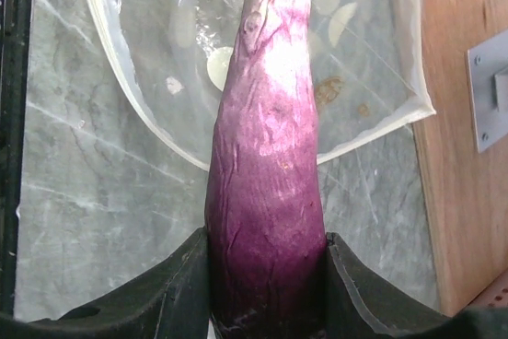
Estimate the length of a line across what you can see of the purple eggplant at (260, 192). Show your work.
Real size: about 3.6 cm
Endpoints: (206, 196), (318, 189)
Size in the image = sqrt((318 - 206)^2 + (196 - 189)^2) = 112 px
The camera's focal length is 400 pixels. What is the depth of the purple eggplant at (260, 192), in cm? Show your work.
Depth = focal length * real size / size in the image = 400 * 3.6 / 112 = 12.9 cm
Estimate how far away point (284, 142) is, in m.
0.121
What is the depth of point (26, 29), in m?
0.190
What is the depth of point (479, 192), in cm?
40.4
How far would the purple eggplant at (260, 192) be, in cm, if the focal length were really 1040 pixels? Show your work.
Depth = focal length * real size / size in the image = 1040 * 3.6 / 112 = 33.4 cm
